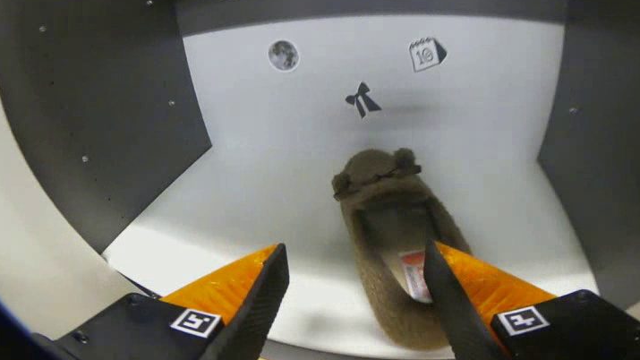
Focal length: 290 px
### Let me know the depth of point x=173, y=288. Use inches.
Close to 8.7 in.

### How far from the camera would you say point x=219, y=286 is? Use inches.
Somewhere near 4.4 in.

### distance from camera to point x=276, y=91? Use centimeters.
It's 34.5 cm away.

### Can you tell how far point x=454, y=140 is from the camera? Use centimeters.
It's 32.1 cm away.

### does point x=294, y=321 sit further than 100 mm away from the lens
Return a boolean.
true

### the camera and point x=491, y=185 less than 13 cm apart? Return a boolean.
false

